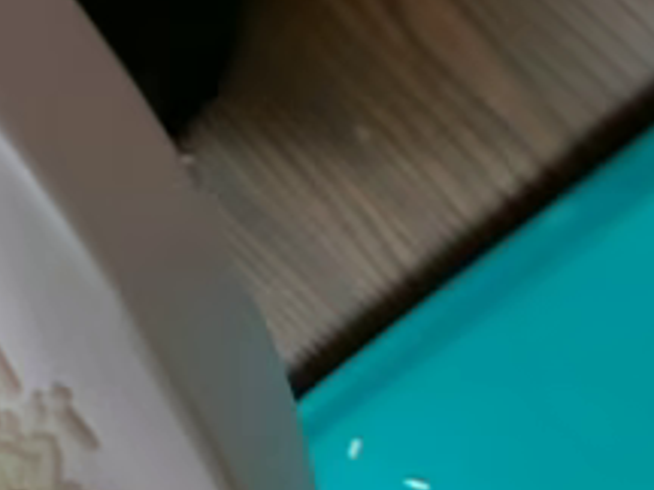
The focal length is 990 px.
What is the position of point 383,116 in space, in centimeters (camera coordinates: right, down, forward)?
(1.4, -3.1, 23.7)

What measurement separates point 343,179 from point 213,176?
1.32 inches

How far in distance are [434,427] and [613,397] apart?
48 millimetres

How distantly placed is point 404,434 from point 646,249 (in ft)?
0.269

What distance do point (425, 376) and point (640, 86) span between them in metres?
0.092

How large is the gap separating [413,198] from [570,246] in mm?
40

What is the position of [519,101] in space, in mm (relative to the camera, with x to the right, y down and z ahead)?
(45, -33, 230)

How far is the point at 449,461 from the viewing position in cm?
27.0

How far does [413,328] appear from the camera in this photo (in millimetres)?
253

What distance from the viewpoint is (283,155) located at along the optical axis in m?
0.246

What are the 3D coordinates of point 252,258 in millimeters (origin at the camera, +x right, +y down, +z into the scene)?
(-19, 4, 259)

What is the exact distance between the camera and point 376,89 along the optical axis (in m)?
0.235

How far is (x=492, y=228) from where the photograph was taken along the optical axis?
0.243 meters

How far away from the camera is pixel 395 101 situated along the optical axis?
9.26 inches

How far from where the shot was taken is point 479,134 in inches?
9.24

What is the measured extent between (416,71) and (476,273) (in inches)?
2.04

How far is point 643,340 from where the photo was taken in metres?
0.245

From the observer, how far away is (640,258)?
23.7 cm
